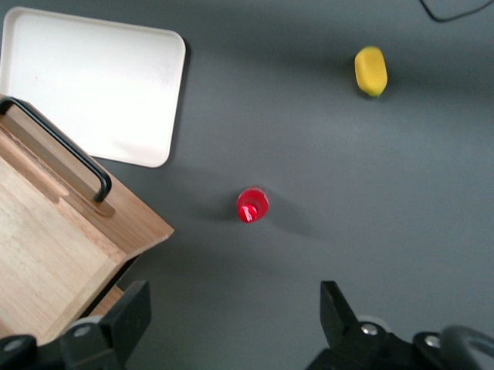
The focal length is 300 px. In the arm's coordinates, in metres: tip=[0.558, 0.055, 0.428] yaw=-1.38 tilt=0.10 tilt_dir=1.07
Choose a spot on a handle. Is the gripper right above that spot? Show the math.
Handle: pixel (8, 102)
Going straight down, the gripper lands at: (259, 209)
Gap right in the image ~ -0.286 m
Gap up in the image ~ 0.145 m
Image right, in the arm's axes = (cos(yaw), sin(yaw)) = (cos(-1.38), sin(-1.38)) = (0.190, -0.982)
Image up, in the arm's axes = (-sin(yaw), cos(yaw)) = (0.982, 0.190)
Move = gap right * image right + gap up * image up = -0.286 * (0.190, -0.982) + 0.145 * (0.982, 0.190) = (0.088, 0.308) m
Target = tip + move = (0.558, 0.055) + (0.088, 0.308) = (0.646, 0.363) m
Length of the move = sqrt(0.088**2 + 0.308**2) = 0.320 m
Lined up (within 0.02 m)? 0.320 >= 0.02, so no
